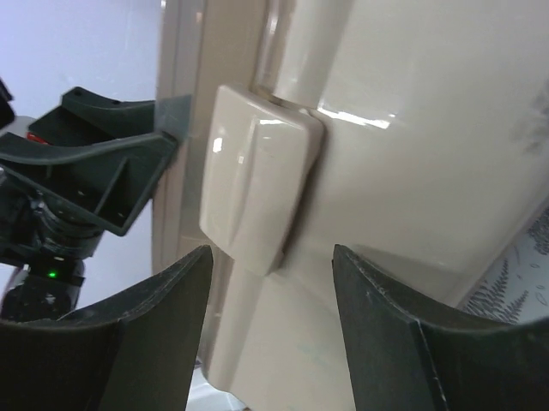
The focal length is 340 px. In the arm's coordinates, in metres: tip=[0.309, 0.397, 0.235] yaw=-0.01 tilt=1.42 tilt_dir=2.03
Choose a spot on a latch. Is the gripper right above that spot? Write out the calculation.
Latch: at (257, 201)
Where the gripper would land: (318, 255)
Offset right in the picture ≈ -0.005 m
Offset up in the picture ≈ 0.024 m
Picture right, in the arm's axes = (cos(yaw), sin(yaw)) = (cos(-0.01), sin(-0.01)) = (1.000, -0.010)
Picture up, in the arm's axes = (-sin(yaw), cos(yaw)) = (0.010, 1.000)
Move = offset right * picture right + offset up * picture up = -0.005 * (1.000, -0.010) + 0.024 * (0.010, 1.000) = (-0.005, 0.024) m
Goal = tip + move = (0.309, 0.397) + (-0.005, 0.024) = (0.304, 0.421) m
Distance to move = sqrt((-0.005)^2 + 0.024^2) = 0.025 m
Lined up (within 0.02 m)? 0.025 >= 0.02, so no
